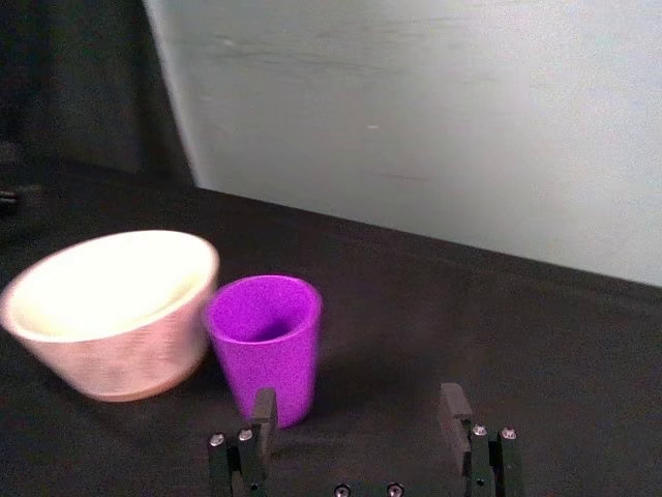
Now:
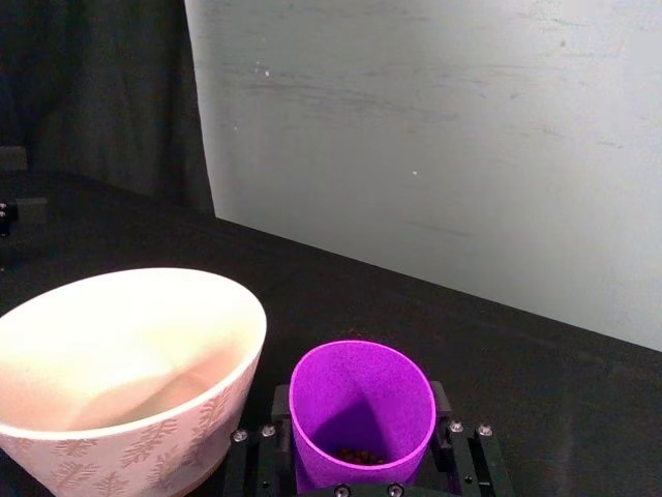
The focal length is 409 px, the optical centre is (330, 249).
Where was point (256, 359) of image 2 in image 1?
[205, 289]
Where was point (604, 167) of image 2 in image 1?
[539, 106]
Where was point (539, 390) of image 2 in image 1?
[446, 301]
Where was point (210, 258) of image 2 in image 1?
[188, 222]
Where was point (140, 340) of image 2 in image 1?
[129, 288]
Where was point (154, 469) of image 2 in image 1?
[143, 363]
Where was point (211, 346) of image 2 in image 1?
[183, 287]
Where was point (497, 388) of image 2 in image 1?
[413, 302]
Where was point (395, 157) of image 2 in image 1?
[355, 114]
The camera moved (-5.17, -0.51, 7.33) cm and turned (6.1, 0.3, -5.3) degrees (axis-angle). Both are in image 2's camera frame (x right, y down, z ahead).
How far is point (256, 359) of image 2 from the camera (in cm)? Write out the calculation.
In image 1: (205, 289)
Lens distortion: small
With the camera's turn undone = (205, 289) rotated by (-6.1, -0.3, 5.3) degrees = (196, 322)
Disparity in x = 196 - 256 = -60 px
Pixels from centre = 196 - 330 = -134 px
Depth = (focal length · move right - pixels from centre · move ahead) / disparity = (409 · (-5.17) - (-134) · 7.33) / (-60) = (-2114.53 - (-982.22)) / (-60) = -1132.31 / (-60) = 18.9 cm
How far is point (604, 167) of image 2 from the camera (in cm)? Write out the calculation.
In image 1: (539, 106)
Lens distortion: small
With the camera's turn undone = (539, 106) rotated by (-6.1, -0.3, 5.3) degrees = (540, 172)
Disparity in x = 540 - 604 = -64 px
Pixels from centre = 540 - 330 = 210 px
Depth = (focal length · move right - pixels from centre · move ahead) / disparity = (409 · (-5.17) - 210 · 7.33) / (-64) = (-2114.53 - 1539.3) / (-64) = -3653.83 / (-64) = 57.1 cm
